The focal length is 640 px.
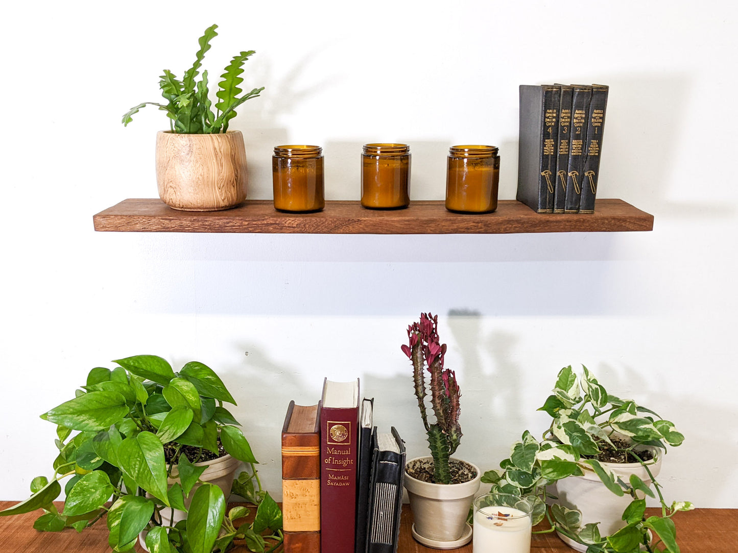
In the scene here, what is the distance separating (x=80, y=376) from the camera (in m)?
1.19

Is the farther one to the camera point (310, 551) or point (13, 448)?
point (13, 448)

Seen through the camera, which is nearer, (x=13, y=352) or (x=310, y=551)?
(x=310, y=551)

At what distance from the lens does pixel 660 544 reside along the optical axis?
3.57 ft

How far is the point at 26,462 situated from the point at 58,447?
215 mm

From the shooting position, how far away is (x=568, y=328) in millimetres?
1181

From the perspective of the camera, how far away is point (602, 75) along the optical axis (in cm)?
109

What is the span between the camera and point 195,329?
117cm

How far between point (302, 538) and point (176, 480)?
220 millimetres

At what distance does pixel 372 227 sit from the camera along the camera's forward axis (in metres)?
0.96

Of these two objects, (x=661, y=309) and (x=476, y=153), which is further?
(x=661, y=309)

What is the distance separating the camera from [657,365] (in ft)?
3.91

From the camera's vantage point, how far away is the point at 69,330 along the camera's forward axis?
118 centimetres

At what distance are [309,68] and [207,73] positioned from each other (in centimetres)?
17

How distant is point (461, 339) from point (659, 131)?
51cm

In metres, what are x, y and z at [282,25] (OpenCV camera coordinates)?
(-0.15, -0.42, 1.07)

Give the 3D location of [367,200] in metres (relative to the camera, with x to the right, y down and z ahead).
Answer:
(0.00, -0.12, 1.02)

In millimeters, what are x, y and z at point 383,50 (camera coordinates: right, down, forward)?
(25, -385, 1083)

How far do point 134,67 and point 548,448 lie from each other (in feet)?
3.05

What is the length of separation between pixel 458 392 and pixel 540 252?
0.30m

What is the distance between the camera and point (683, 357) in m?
1.19
